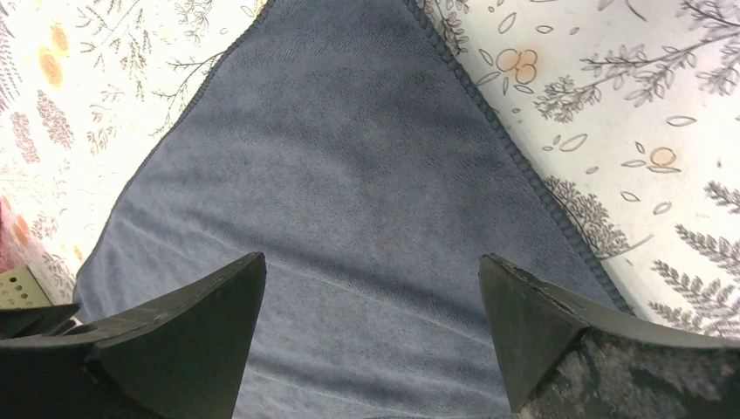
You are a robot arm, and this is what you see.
Lateral shift needed to align the end effector with the dark grey-blue cloth towel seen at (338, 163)? Tell me briefly.
Probably 2.0cm left.
If the gripper moves 7.7cm in the direction it points, is it still short of the floral-print covering seen at (605, 74), or not?
No.
Left/right offset of the floral-print covering seen at (605, 74) with respect to the end effector? Tell me briefly.
Approximately 9.1cm right.
Compute the distance along the gripper's forward axis from the finger tips to the dark grey-blue cloth towel. Tell me briefly.
Roughly 8.4cm.
